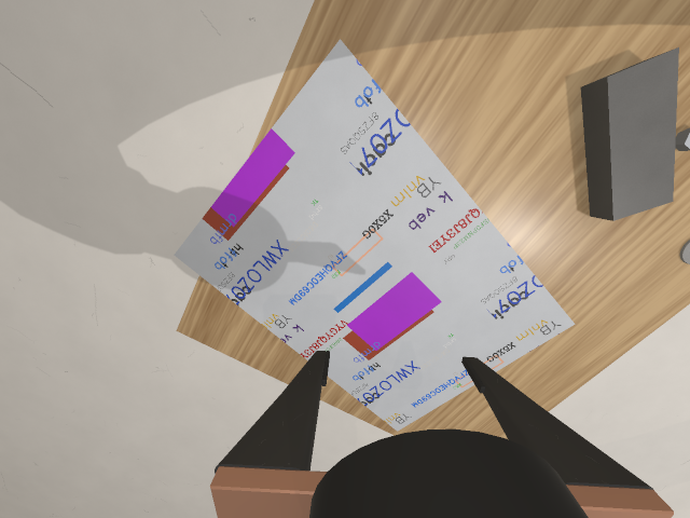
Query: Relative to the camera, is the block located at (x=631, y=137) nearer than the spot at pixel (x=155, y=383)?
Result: Yes
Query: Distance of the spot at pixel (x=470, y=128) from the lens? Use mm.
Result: Approximately 169 millimetres
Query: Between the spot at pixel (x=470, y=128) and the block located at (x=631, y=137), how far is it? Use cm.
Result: Approximately 9.4 centimetres
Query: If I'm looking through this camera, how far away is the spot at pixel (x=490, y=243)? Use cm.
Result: Approximately 19.5 centimetres
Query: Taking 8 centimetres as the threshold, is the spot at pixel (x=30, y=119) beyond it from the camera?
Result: Yes
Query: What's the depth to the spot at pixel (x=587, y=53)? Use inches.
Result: Approximately 6.0 inches
